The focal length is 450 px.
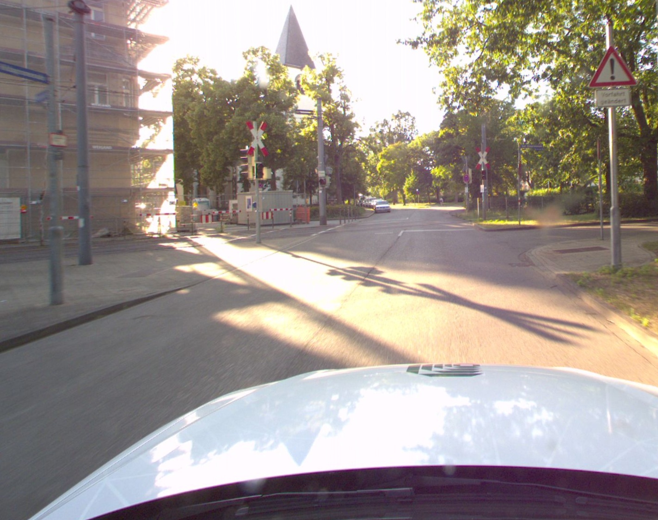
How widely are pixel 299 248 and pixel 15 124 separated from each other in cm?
1655

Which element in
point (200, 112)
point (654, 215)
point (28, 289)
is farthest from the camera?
point (200, 112)

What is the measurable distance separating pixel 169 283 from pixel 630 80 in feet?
31.7

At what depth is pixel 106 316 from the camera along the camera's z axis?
7.74 metres

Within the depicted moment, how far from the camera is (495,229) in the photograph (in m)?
17.5

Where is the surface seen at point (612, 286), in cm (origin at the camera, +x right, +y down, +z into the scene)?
(429, 46, 615)

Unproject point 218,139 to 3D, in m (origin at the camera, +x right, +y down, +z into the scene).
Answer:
(-10.28, -11.72, 46.39)

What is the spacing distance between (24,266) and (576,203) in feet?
80.1

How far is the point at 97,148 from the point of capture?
24.2 m

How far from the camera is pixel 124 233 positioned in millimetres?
26452

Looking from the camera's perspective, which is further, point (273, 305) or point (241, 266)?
point (241, 266)

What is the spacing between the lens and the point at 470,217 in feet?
89.3

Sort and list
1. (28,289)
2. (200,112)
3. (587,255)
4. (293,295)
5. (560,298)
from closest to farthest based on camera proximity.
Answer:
(560,298) < (293,295) < (587,255) < (28,289) < (200,112)

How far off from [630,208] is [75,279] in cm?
1941

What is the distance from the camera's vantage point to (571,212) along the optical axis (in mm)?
23824

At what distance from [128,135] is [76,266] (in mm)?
13330

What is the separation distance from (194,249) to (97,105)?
1190 centimetres

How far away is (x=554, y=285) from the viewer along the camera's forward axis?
22.8 ft

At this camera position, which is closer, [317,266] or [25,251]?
[317,266]

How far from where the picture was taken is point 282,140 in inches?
1634

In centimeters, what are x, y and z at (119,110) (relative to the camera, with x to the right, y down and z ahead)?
(-997, -744, 2451)

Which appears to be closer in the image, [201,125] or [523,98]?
[523,98]

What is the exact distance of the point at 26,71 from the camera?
7.51 metres
